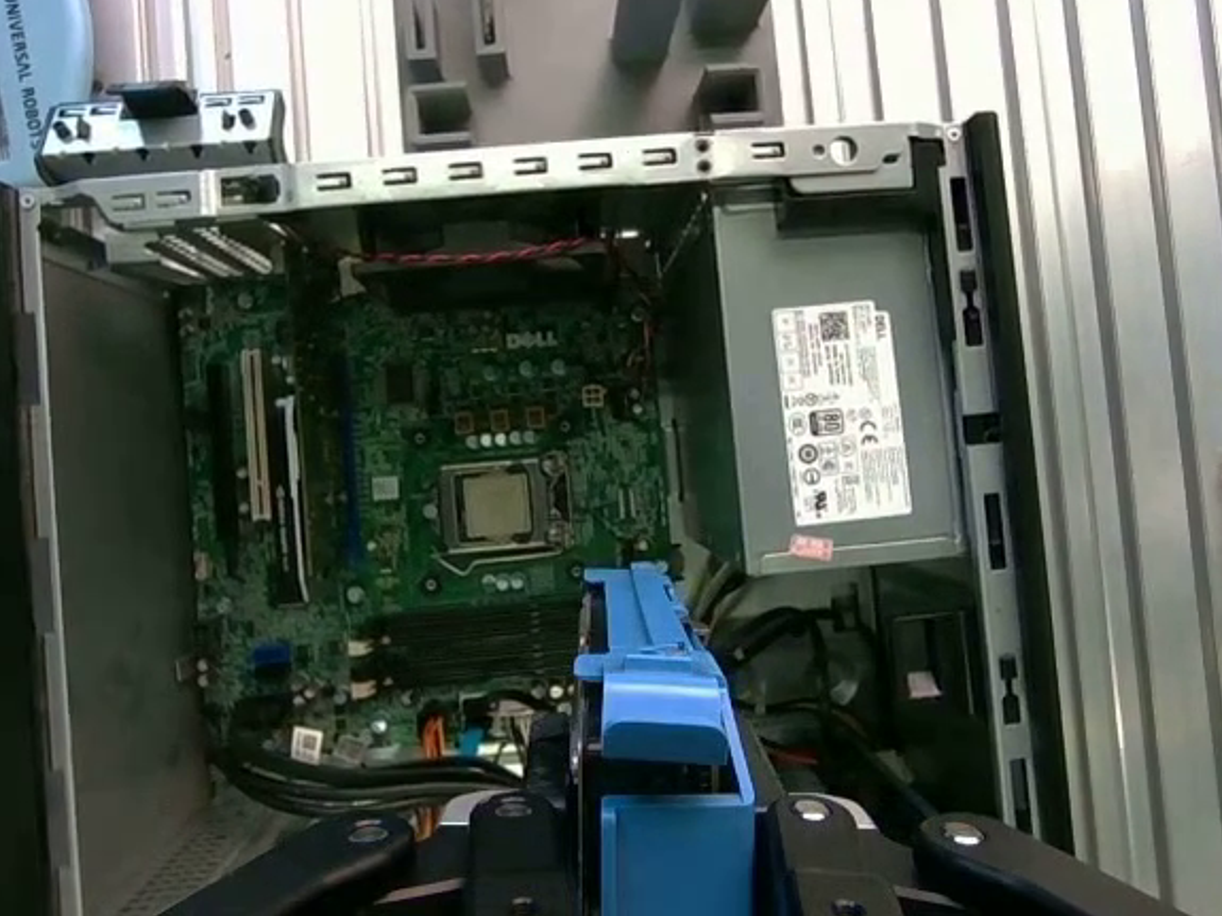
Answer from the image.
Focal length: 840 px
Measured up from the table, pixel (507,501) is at 2.2cm.
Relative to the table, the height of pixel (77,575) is 11.6cm.
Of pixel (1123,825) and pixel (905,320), pixel (1123,825) is lower.
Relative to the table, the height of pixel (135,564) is 6.8cm.
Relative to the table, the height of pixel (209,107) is 12.8cm.
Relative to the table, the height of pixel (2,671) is 17.4cm.
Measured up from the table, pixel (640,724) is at 33.9cm.
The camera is 45.3cm above the table.
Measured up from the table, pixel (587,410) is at 1.9cm.
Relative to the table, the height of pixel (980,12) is 0.0cm.
